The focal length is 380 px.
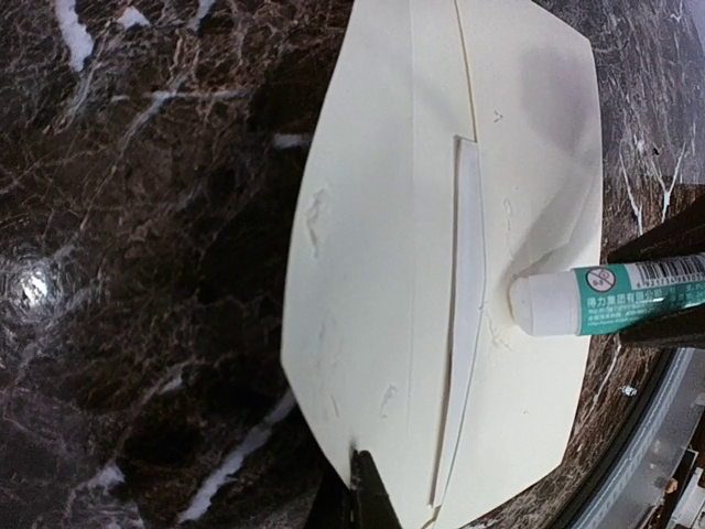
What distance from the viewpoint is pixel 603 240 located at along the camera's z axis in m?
0.15

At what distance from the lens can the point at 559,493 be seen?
175 millimetres

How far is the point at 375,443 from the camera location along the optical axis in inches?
4.01

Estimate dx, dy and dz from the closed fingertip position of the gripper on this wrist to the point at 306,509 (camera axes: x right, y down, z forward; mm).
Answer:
(-13, 19, 5)

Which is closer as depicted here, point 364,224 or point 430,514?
point 364,224

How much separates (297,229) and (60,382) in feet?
0.22

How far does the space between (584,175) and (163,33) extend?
0.16 metres

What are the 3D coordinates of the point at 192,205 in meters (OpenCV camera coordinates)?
(-0.032, -0.013, 0.076)

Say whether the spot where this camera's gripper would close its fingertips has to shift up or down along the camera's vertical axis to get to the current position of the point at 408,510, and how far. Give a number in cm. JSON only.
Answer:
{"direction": "down", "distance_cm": 3.3}

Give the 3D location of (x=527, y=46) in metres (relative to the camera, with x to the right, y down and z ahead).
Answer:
(0.071, -0.084, 0.117)

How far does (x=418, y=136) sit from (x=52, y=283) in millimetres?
97

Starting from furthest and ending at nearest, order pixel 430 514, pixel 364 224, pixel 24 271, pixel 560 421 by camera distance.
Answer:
pixel 560 421 → pixel 430 514 → pixel 364 224 → pixel 24 271

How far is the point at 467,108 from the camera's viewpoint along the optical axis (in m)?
0.10

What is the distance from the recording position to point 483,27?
0.11 meters

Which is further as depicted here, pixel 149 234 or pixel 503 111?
pixel 503 111

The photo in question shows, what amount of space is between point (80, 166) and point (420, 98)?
0.286 ft

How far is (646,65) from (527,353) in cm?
22.9

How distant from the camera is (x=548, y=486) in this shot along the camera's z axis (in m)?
0.17

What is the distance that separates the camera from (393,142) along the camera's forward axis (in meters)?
0.10

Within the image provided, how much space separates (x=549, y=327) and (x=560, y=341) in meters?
0.05

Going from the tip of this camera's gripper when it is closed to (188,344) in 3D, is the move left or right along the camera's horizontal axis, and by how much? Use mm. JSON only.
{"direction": "left", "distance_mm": 37}

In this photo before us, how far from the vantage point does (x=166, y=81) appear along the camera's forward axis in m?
0.07

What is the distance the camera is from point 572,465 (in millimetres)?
175

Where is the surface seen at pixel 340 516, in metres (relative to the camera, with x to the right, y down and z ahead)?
(0.000, 0.048, 0.062)

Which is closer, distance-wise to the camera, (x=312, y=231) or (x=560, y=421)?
(x=312, y=231)

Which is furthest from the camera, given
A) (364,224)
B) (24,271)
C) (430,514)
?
(430,514)

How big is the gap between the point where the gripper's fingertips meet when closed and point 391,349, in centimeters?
3.4
